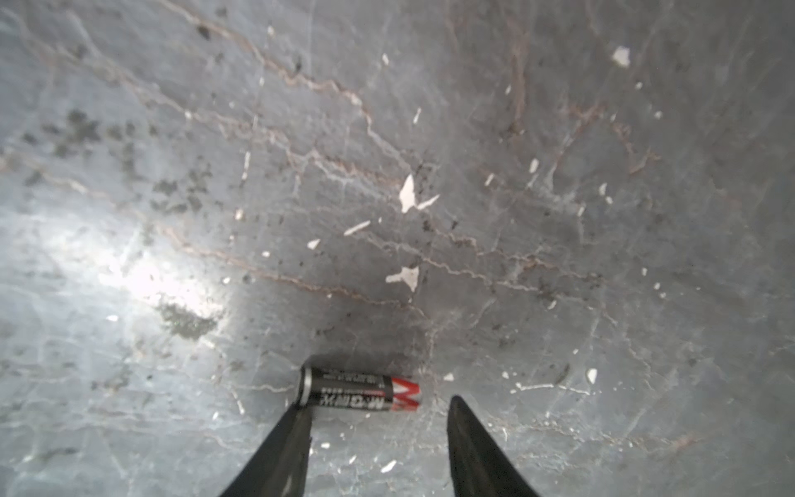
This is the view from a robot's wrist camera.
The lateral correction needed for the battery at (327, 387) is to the left.
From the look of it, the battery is 4 inches from the camera.
